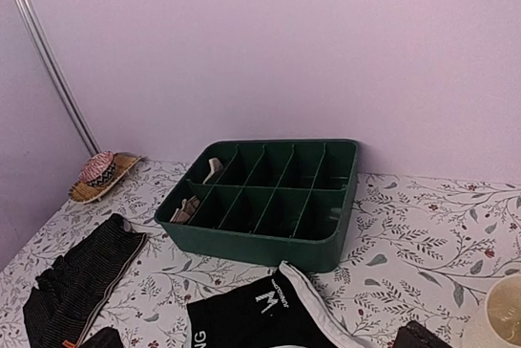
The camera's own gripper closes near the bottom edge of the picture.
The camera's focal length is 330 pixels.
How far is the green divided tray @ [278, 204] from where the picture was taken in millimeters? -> 522 mm
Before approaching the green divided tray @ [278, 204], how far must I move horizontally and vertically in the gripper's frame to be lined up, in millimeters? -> Right by 37 mm, down by 169 mm
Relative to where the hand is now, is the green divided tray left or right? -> Right
